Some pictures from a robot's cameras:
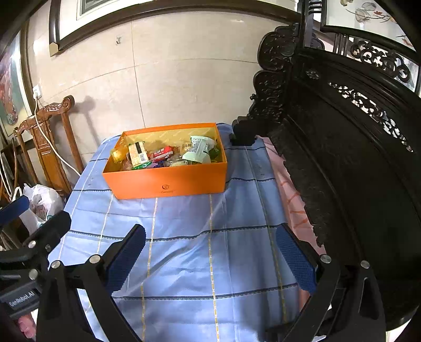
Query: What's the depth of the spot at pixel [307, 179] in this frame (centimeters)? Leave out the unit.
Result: 39.6
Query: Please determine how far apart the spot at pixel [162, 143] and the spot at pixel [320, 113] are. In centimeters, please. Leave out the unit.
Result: 52.8
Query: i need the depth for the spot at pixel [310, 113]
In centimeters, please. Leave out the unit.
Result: 38.6
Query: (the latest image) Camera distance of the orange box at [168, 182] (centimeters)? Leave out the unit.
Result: 41.4
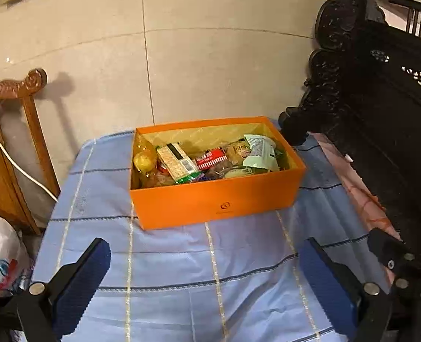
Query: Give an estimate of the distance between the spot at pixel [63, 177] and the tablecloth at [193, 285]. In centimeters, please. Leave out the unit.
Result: 70.6
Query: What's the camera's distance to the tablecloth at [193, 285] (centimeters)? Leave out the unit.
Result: 36.4
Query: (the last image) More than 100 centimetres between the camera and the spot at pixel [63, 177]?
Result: No.
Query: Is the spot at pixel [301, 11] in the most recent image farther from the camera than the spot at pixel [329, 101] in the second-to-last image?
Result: Yes.
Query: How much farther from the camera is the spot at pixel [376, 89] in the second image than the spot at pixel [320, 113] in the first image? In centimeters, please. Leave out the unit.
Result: 11.0
